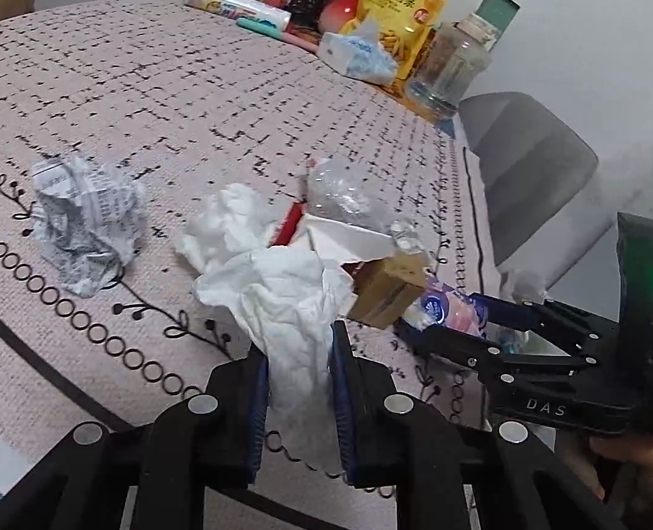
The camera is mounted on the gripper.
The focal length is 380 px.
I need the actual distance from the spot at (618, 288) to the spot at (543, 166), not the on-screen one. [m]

0.518

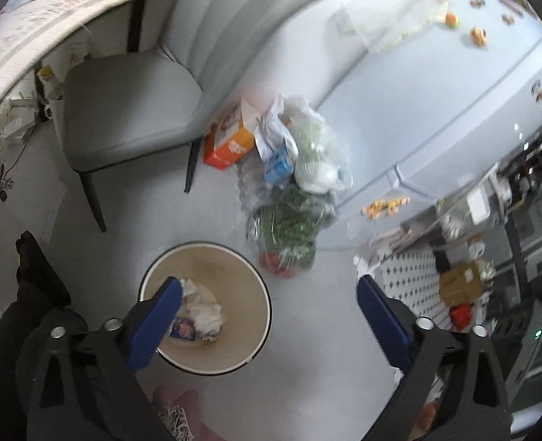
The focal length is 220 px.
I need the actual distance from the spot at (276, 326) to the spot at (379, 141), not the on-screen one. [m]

0.798

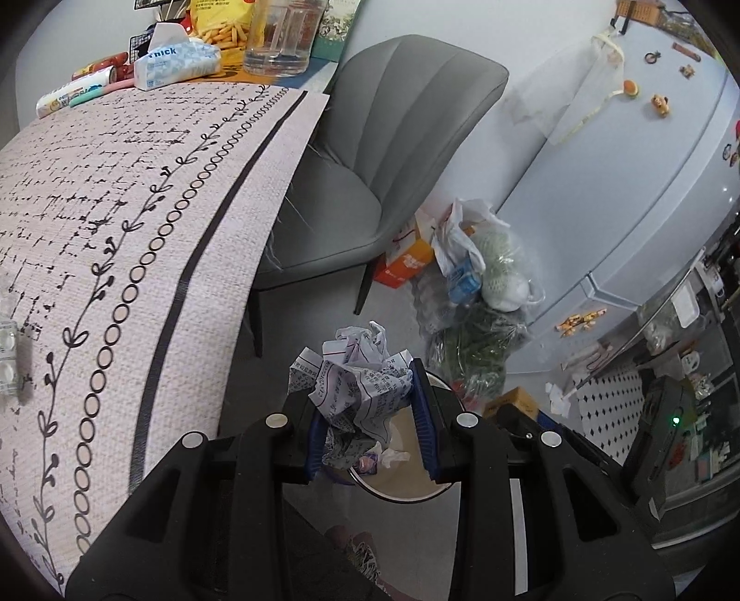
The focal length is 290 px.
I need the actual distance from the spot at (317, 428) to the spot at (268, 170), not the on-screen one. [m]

0.189

